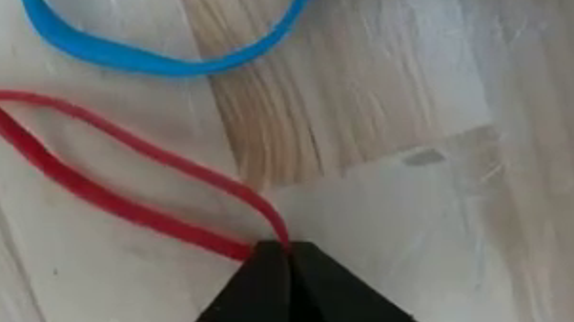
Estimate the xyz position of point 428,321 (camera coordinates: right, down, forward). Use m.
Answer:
(0.024, 0.028, 0.111)

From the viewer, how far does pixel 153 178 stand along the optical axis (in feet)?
0.347

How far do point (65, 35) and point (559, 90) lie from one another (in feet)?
0.266

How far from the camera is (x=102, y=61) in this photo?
0.100 m

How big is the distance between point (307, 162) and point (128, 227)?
0.109 ft

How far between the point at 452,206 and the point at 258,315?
0.046 meters

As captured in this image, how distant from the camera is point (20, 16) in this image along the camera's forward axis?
0.101 meters

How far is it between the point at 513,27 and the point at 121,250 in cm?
7.6

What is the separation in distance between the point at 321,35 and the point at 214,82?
1.9cm

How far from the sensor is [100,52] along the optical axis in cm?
9.9

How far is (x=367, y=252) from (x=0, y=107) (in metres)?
0.068

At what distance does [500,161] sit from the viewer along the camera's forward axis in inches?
4.19

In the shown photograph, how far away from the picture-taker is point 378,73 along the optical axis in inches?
4.08

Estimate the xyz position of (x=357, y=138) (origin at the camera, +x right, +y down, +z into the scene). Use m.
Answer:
(0.012, -0.004, 0.105)

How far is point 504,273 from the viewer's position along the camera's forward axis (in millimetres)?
110

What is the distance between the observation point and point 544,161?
10.6 centimetres

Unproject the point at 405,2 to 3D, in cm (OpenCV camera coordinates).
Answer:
(1.9, -2.5, 10.2)

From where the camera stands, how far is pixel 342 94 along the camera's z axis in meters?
0.104
